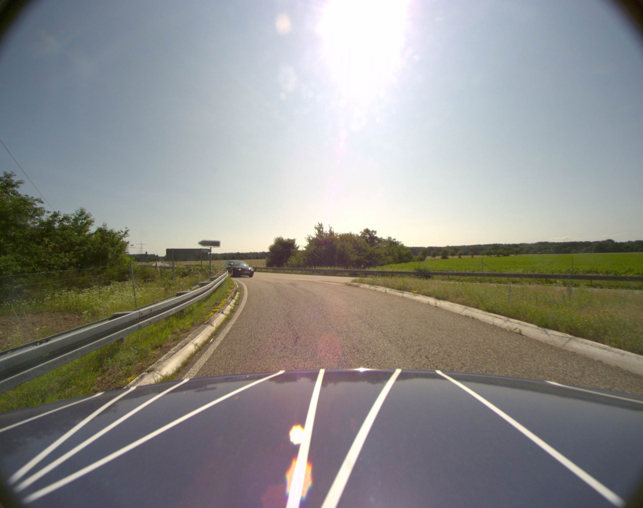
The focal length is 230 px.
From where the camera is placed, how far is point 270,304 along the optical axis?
25.6 ft

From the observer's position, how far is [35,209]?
1445cm

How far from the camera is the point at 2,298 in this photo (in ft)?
36.2

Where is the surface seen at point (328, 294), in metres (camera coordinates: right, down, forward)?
(0.26, 1.63, 9.83)

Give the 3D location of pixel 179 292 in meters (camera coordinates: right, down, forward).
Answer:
(-6.13, 1.55, 9.68)

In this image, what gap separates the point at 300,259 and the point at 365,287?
30.9 m

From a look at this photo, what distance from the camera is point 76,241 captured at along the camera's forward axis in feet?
50.8

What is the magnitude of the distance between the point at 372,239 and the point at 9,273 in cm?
4536

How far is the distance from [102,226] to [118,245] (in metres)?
1.72

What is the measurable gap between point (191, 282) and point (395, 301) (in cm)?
1274

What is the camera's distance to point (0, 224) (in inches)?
432

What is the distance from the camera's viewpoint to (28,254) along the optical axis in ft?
44.1

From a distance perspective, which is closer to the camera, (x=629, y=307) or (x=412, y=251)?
(x=629, y=307)

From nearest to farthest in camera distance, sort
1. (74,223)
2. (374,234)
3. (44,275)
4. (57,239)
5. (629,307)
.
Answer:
(629,307) → (44,275) → (57,239) → (74,223) → (374,234)

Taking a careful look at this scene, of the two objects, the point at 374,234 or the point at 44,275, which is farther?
the point at 374,234

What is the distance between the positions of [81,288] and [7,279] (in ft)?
9.03

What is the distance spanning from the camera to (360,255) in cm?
4048

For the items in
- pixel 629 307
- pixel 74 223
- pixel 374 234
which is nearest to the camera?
pixel 629 307

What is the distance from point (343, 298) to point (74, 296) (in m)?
15.1

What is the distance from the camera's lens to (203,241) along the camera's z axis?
14.2 metres

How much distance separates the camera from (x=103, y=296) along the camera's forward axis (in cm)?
1142

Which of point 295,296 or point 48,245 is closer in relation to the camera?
point 295,296

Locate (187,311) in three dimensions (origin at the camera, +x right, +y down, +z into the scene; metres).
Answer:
(-3.06, 1.24, 5.09)
